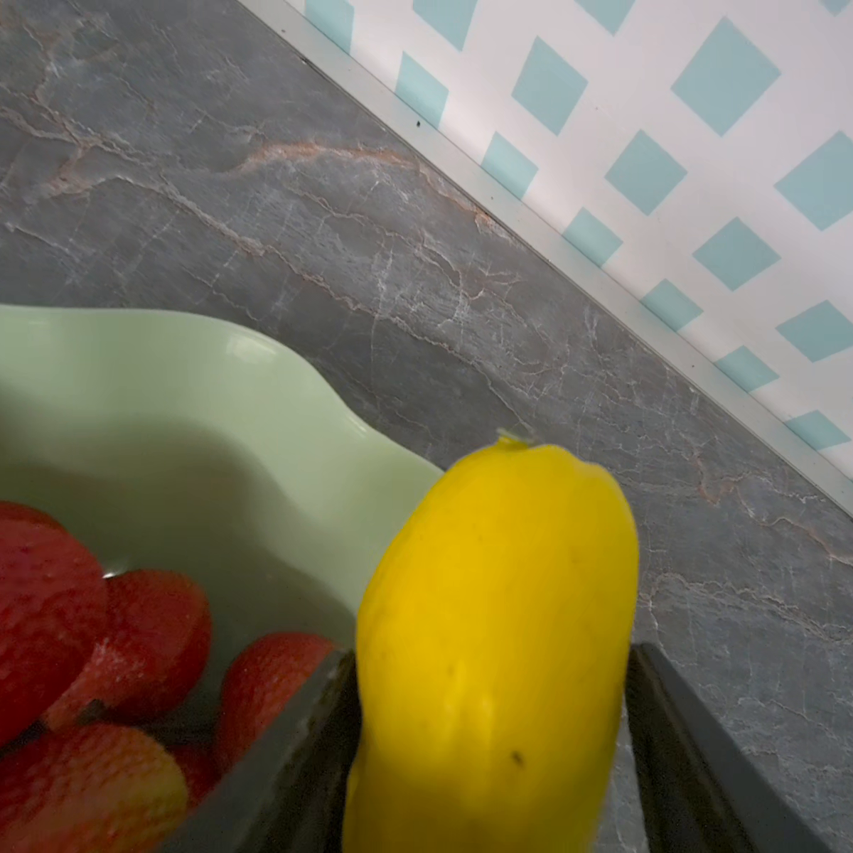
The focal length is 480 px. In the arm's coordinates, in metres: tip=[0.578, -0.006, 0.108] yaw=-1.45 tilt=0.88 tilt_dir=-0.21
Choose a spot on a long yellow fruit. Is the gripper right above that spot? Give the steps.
Long yellow fruit: at (487, 591)
Spot straight below the gripper: (488, 680)
Offset right in the picture ≈ -0.010 m
Offset up in the picture ≈ 0.016 m
Picture right, in the arm's axes = (cos(yaw), sin(yaw)) = (cos(-1.45), sin(-1.45)) = (0.121, -0.993)
Picture up, in the arm's axes = (-sin(yaw), cos(yaw)) = (0.993, 0.121)
Move = offset right × picture right + offset up × picture up = -0.010 × (0.121, -0.993) + 0.016 × (0.993, 0.121) = (0.015, 0.012) m
New position = tip + move = (0.578, -0.006) + (0.015, 0.012) = (0.593, 0.006) m
Distance to move = √(0.015² + 0.012²) = 0.019 m
Lined up (within 0.02 m)? 0.019 < 0.02, so yes
